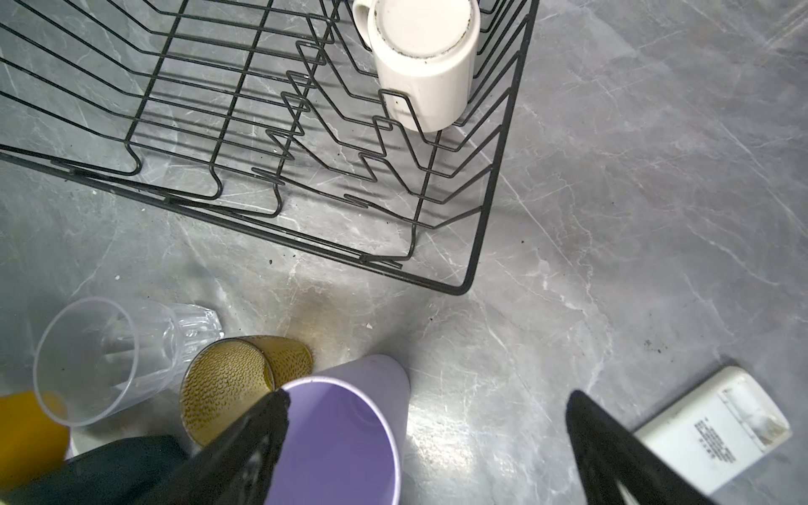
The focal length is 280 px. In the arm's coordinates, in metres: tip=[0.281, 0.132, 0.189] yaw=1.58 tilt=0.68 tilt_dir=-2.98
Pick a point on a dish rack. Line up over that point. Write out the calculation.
Dish rack: at (208, 109)
Spot straight below the gripper: (442, 340)
Error right in the image ≈ -0.271 m
Error up in the image ≈ 0.245 m
Image right, in the arm's axes = (cos(yaw), sin(yaw)) = (cos(1.58), sin(1.58)) = (-0.009, 1.000)
Image up, in the arm's axes = (-sin(yaw), cos(yaw)) = (-1.000, -0.009)
Move = error right × image right + error up × image up = -0.271 × (-0.009, 1.000) + 0.245 × (-1.000, -0.009) = (-0.243, -0.273) m
Goal = tip + move = (0.281, 0.132) + (-0.243, -0.273) = (0.038, -0.141) m
Distance to move = √((-0.243)² + (-0.273)²) = 0.365 m
Lined up to begin with (within 0.02 m)? 0.365 ≥ 0.02, so no
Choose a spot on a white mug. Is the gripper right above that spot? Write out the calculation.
White mug: at (422, 35)
Spot straight below the gripper: (442, 340)
Error right in the image ≈ -0.006 m
Error up in the image ≈ 0.203 m
Image right, in the arm's axes = (cos(yaw), sin(yaw)) = (cos(1.58), sin(1.58)) = (-0.009, 1.000)
Image up, in the arm's axes = (-sin(yaw), cos(yaw)) = (-1.000, -0.009)
Move = error right × image right + error up × image up = -0.006 × (-0.009, 1.000) + 0.203 × (-1.000, -0.009) = (-0.203, -0.008) m
Goal = tip + move = (0.281, 0.132) + (-0.203, -0.008) = (0.078, 0.124) m
Distance to move = √((-0.203)² + (-0.008)²) = 0.203 m
Lined up (within 0.02 m)? 0.203 ≥ 0.02, so no
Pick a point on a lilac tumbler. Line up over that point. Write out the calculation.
Lilac tumbler: at (341, 455)
Spot straight below the gripper: (442, 340)
Error right in the image ≈ -0.074 m
Error up in the image ≈ -0.069 m
Image right, in the arm's axes = (cos(yaw), sin(yaw)) = (cos(1.58), sin(1.58)) = (-0.009, 1.000)
Image up, in the arm's axes = (-sin(yaw), cos(yaw)) = (-1.000, -0.009)
Move = error right × image right + error up × image up = -0.074 × (-0.009, 1.000) + (-0.069) × (-1.000, -0.009) = (0.070, -0.073) m
Goal = tip + move = (0.281, 0.132) + (0.070, -0.073) = (0.351, 0.059) m
Distance to move = √(0.070² + (-0.073)²) = 0.101 m
Lined up to begin with (within 0.02 m)? 0.101 ≥ 0.02, so no
